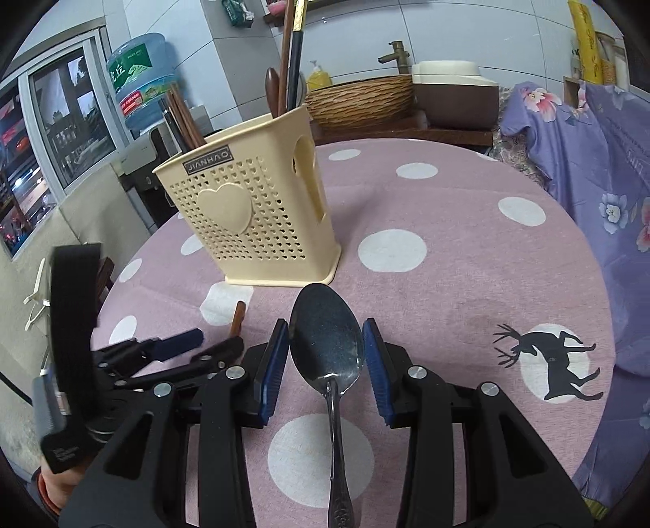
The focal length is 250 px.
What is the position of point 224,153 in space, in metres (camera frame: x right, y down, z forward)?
(-0.071, -0.077, 0.155)

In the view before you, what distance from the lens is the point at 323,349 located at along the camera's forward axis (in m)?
0.12

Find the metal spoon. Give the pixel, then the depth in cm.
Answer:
(327, 337), 11.9 cm

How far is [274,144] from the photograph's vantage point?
0.14 meters

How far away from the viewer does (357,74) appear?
847 mm

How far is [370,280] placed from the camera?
229mm

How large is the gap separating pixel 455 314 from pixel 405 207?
6.54 inches

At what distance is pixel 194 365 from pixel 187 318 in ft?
0.49

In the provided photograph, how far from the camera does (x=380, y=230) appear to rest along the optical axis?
280 mm

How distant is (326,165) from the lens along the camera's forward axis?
0.48 meters

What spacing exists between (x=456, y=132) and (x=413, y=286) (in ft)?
1.72

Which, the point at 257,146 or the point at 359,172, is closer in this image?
the point at 257,146

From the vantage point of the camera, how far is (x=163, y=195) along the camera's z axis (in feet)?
2.77

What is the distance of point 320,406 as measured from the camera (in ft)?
0.50

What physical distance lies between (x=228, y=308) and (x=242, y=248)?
68 millimetres

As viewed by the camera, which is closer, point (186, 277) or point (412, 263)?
point (412, 263)

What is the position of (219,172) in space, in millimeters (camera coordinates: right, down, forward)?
(-80, -68, 168)

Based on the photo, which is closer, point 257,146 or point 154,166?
point 257,146
